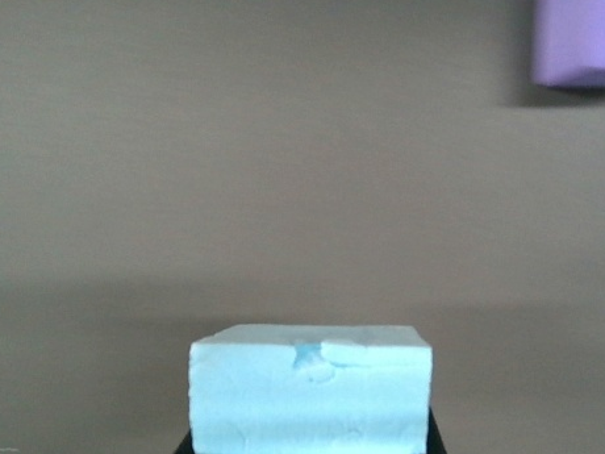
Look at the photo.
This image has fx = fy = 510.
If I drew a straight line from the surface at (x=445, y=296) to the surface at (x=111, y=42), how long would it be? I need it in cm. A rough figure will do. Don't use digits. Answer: twenty-six centimetres
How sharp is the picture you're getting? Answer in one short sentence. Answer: The picture is rather soft, and the object in the top right corner is blurry.
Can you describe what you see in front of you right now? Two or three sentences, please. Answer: A pale blue block with a chipped top edge is at the bottom of my view, with dark parts that look like my gripper's fingers just visible on either side of it. Beyond it is a plain grey-brown surface. Part of a purple block shows in the top right corner.
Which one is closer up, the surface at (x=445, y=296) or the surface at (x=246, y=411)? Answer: the surface at (x=246, y=411)
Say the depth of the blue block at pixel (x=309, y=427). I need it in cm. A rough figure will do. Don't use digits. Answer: thirteen centimetres
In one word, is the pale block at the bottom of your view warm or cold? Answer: Unknown
